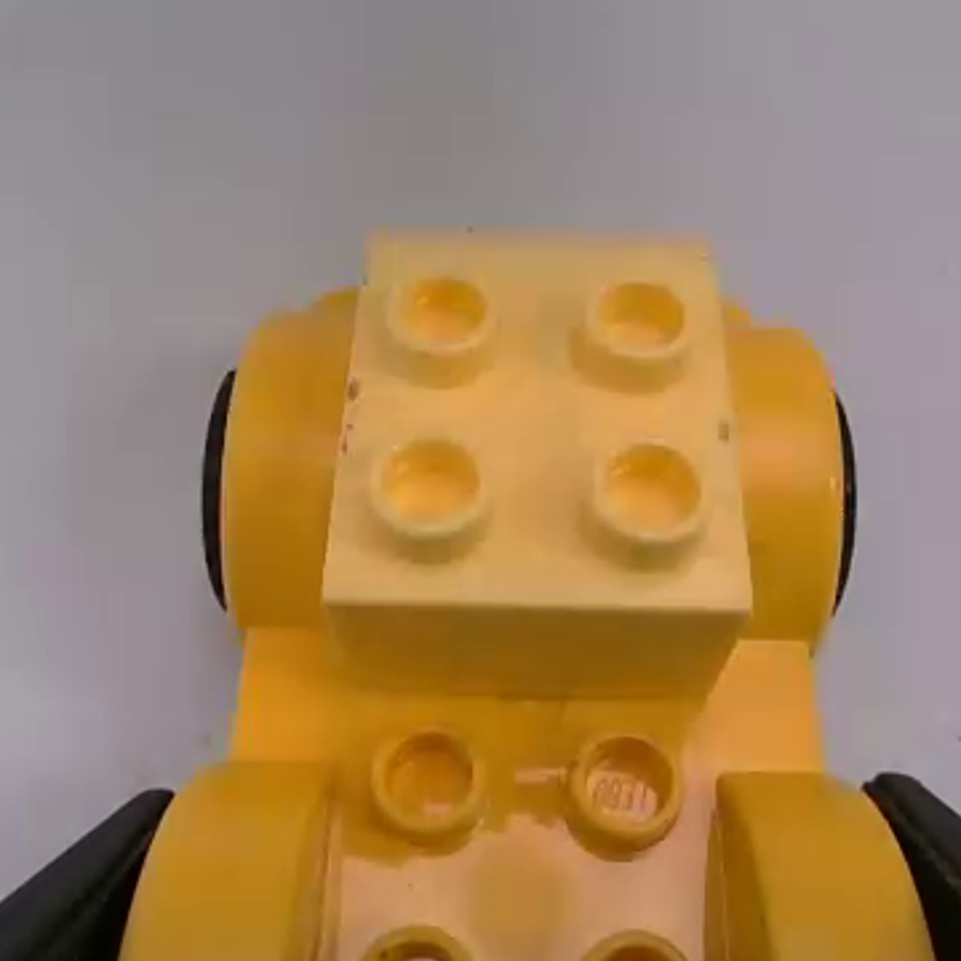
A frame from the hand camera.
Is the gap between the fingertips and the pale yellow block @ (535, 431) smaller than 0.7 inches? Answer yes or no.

No.

